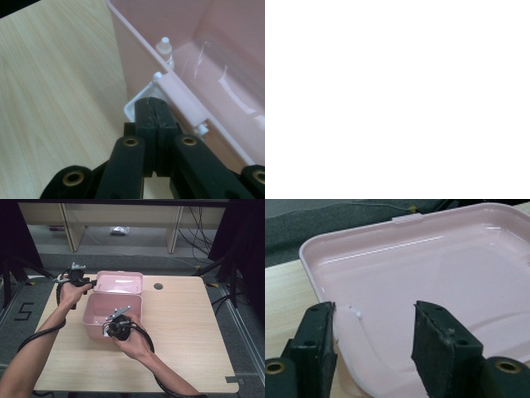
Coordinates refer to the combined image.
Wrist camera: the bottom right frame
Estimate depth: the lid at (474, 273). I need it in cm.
24.5 cm.
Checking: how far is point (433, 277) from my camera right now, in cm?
23.5 cm.
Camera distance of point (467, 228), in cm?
28.5 cm.
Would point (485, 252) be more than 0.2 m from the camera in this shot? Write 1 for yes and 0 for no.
1
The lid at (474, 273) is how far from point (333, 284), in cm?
12.1 cm.
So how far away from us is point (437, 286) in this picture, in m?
0.229 m.
